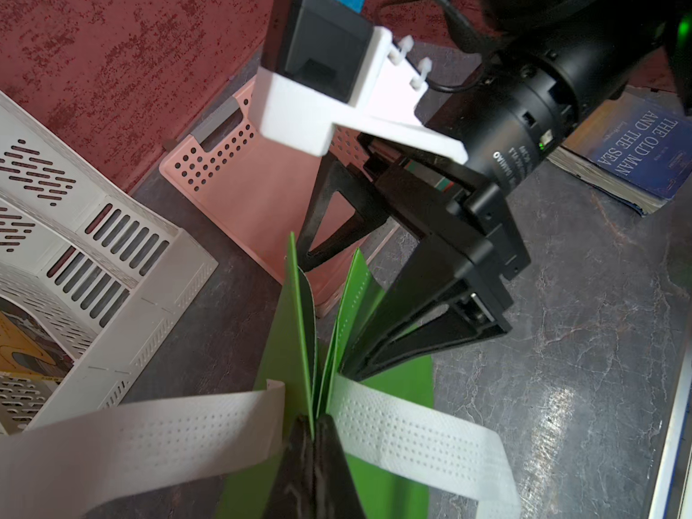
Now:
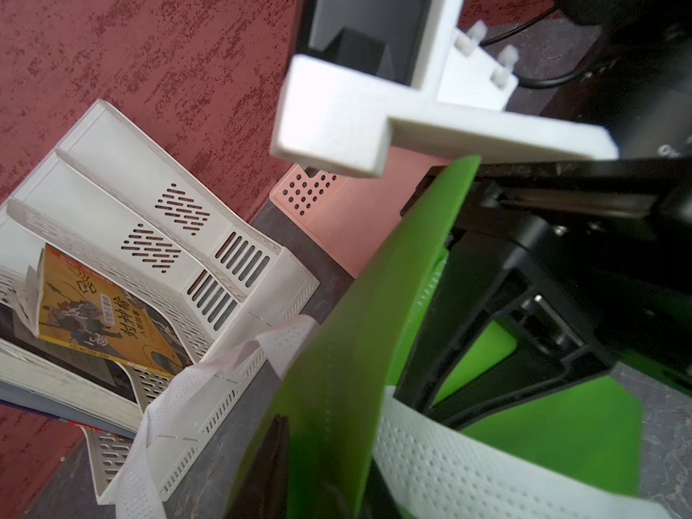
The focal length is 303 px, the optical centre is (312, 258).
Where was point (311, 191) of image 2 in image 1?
[207, 166]
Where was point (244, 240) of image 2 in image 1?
[124, 215]
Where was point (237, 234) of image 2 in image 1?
[114, 207]
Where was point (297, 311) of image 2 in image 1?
[194, 294]
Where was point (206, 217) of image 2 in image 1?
[71, 184]
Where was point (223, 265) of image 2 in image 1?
[98, 243]
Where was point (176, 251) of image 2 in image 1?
[28, 224]
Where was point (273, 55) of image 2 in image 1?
[158, 1]
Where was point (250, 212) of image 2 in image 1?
[129, 181]
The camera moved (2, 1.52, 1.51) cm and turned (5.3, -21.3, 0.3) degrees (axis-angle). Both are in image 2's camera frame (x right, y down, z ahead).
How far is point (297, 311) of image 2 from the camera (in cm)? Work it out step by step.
Same point in image 1: (194, 294)
Lens distortion: small
Corrected for the turn = (194, 294) rotated by (-5.3, 21.3, -0.3) degrees = (312, 320)
Disparity in x = 312 - 297 = 15 px
Pixels from centre = 312 - 312 = 0 px
Depth = (focal length * move right - pixels from centre * move ahead) / disparity = (303 * 2 - 0 * 1.51) / 15 = (606 - 0) / 15 = 606 / 15 = 40.4 cm
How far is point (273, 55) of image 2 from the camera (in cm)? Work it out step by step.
Same point in image 1: (158, 1)
Lens distortion: small, but non-square pixels can throw off triangulation
Estimated depth ≈ 53.0 cm
